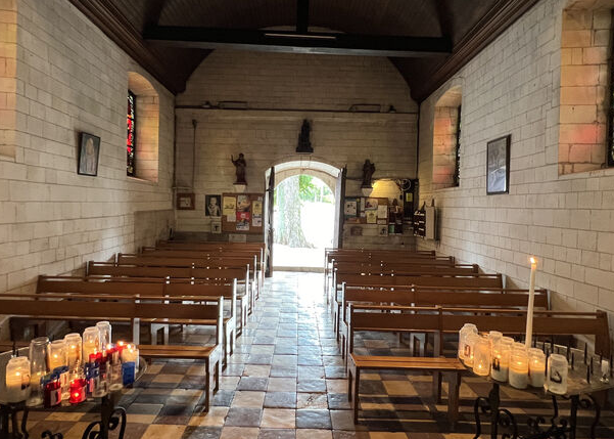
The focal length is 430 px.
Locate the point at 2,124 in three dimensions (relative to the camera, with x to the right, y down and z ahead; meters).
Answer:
(-2.87, -0.90, 4.00)

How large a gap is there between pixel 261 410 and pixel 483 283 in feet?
10.6

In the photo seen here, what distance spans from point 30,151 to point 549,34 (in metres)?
5.45

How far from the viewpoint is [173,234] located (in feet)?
31.7

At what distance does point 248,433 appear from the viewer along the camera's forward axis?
2.91m

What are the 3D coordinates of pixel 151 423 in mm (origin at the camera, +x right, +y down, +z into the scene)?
(-1072, 1402, 2981)

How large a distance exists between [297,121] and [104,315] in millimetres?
6958

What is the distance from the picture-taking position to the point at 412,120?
989 centimetres

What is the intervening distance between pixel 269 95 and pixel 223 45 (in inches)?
109

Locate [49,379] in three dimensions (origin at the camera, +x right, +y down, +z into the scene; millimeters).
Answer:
(-1167, 722, 1943)

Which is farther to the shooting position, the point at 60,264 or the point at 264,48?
the point at 264,48

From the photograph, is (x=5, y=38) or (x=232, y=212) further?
(x=232, y=212)

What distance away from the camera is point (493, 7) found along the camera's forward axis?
5456 millimetres

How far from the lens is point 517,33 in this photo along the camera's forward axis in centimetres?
522

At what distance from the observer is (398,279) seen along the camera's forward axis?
5349 mm

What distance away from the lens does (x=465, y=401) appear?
3.52 meters

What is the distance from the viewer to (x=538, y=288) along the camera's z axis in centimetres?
464

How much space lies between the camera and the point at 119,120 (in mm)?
6554

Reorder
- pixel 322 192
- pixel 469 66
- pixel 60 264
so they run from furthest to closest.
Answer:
1. pixel 322 192
2. pixel 469 66
3. pixel 60 264

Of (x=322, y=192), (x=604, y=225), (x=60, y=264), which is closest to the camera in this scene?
(x=604, y=225)

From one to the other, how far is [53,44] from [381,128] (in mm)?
6918

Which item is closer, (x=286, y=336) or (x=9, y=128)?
(x=9, y=128)

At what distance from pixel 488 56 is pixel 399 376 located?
4.53 metres
